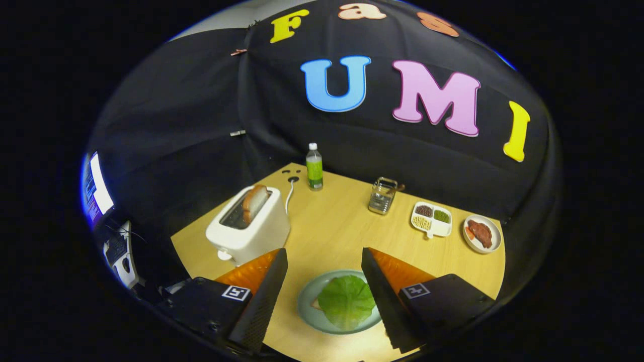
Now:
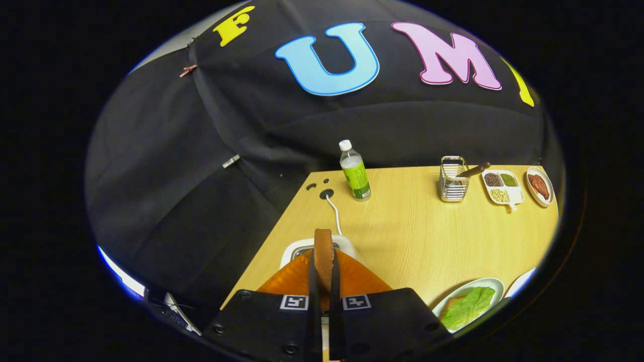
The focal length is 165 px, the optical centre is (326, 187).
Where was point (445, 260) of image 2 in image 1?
[342, 245]
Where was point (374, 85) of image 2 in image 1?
[356, 111]
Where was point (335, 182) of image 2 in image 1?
[304, 174]
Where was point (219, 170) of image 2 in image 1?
[226, 136]
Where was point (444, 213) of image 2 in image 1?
[364, 217]
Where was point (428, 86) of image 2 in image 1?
[397, 121]
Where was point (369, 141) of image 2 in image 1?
[340, 152]
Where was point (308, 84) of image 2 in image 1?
[311, 97]
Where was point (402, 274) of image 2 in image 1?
[306, 241]
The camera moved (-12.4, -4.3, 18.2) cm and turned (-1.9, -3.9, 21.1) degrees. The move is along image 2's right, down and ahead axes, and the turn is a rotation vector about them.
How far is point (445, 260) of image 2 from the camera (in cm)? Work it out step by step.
Same point in image 1: (342, 245)
Lens distortion: too large to triangulate
Depth by eye ≈ 25.7 cm
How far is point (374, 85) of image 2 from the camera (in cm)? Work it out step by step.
Same point in image 1: (356, 111)
Lens distortion: too large to triangulate
Depth by eye ≈ 39.8 cm
